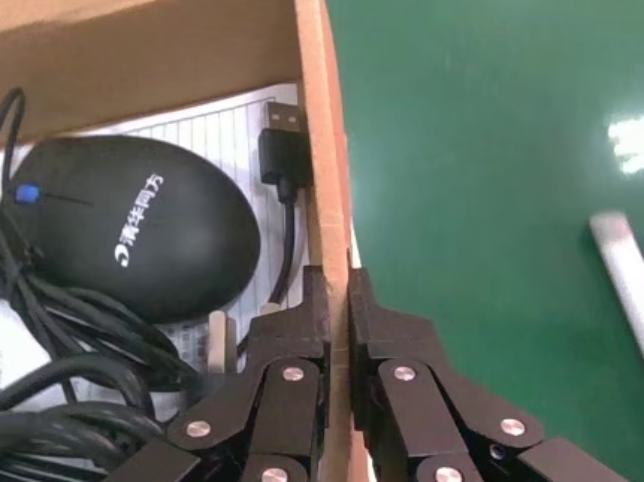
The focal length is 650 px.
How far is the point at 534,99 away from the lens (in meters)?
1.31

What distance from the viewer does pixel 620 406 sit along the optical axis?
1091 millimetres

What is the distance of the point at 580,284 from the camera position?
1175 mm

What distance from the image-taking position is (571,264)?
1.19 m

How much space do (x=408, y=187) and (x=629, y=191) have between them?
1.374 ft

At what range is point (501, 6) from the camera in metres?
1.39

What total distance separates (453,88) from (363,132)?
206 mm

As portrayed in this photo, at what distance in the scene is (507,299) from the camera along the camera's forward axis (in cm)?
116.1

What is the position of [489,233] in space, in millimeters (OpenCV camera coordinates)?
(305, -12, 1205)

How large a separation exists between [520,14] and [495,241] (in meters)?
0.52

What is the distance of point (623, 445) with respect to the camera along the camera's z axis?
3.499 ft

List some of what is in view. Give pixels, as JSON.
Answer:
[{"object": "mouse", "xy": [120, 226]}]

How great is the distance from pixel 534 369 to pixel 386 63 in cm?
65.6

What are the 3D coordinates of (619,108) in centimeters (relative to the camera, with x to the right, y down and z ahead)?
(58.5, -26.0, 131.8)

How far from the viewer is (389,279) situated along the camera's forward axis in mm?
1165
